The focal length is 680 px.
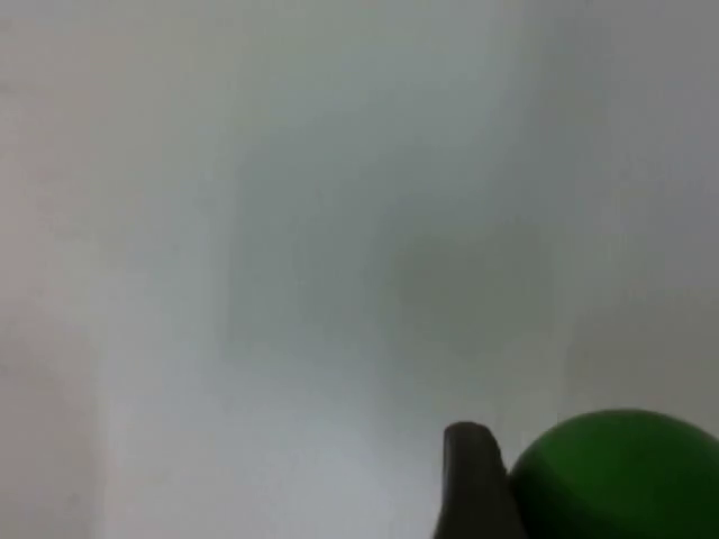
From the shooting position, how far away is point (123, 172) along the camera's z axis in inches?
6.17

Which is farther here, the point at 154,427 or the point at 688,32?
the point at 154,427

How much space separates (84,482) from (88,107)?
89 mm

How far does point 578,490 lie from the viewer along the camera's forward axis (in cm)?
10.4

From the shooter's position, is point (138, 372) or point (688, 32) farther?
point (138, 372)

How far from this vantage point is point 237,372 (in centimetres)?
16.2

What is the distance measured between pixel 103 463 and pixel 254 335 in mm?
49

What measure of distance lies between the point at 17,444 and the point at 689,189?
166 millimetres

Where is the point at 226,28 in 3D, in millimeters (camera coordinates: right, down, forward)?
(-29, -57, 150)

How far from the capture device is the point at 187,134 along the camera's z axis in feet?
0.51

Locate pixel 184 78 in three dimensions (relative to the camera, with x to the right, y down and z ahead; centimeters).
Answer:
(-3.8, -4.7, 15.2)

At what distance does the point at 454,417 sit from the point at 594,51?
8.6cm

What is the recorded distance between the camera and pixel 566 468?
10.7 centimetres

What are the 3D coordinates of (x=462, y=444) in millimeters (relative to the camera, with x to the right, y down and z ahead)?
(16, 24, 107)

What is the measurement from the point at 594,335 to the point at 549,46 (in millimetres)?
64

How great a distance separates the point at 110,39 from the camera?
0.15 metres

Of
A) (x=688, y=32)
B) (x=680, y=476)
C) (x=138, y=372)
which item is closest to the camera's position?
(x=680, y=476)

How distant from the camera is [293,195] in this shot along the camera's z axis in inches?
6.10

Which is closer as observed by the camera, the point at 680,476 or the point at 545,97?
the point at 680,476

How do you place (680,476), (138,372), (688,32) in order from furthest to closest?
(138,372), (688,32), (680,476)

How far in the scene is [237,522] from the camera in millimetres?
167

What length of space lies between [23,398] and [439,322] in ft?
0.33

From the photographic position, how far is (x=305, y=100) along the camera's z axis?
0.15 m
